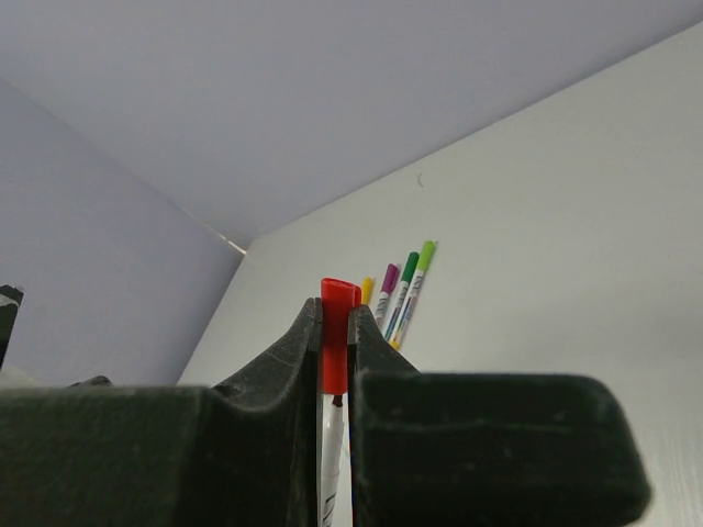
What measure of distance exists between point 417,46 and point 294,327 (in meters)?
0.514

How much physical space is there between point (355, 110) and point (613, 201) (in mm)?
383

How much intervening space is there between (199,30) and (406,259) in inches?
16.82

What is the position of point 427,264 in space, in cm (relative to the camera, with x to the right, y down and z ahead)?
(7.9, 0.4, 50.1)

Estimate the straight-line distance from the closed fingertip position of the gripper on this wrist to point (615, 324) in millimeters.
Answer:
252

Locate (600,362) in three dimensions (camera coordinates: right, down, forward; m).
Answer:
(0.170, 0.073, 0.303)

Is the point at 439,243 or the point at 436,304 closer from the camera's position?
the point at 436,304

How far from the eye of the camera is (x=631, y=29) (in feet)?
1.520

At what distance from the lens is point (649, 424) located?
0.261m

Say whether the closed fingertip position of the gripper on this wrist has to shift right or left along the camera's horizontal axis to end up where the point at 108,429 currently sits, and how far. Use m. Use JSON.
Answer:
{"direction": "left", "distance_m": 0.016}

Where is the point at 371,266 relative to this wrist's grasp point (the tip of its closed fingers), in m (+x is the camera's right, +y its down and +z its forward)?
(0.019, -0.009, 0.429)

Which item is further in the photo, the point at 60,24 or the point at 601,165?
the point at 60,24

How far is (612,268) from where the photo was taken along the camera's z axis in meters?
0.341

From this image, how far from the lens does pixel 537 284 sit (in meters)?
0.380

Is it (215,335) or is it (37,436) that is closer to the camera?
(37,436)

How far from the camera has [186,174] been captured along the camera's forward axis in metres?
0.845

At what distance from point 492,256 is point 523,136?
18.2 centimetres

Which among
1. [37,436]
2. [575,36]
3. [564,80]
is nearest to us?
[37,436]

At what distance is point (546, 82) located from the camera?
0.532m

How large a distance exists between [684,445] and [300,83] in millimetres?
587

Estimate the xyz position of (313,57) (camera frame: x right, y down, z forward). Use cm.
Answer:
(-6.3, -27.6, 58.4)

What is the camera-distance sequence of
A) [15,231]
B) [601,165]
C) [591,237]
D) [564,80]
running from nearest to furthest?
1. [591,237]
2. [601,165]
3. [564,80]
4. [15,231]

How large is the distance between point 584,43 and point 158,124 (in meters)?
0.667

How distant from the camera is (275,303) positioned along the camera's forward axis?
707 millimetres

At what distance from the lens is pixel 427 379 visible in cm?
3.4

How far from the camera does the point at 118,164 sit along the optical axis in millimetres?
863

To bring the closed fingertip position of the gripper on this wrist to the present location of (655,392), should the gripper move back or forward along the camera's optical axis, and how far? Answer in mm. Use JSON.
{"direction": "forward", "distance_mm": 120}
